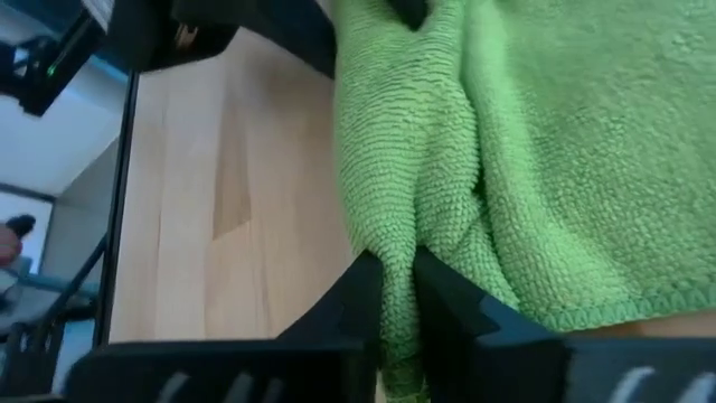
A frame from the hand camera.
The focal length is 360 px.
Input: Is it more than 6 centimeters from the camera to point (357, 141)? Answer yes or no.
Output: Yes
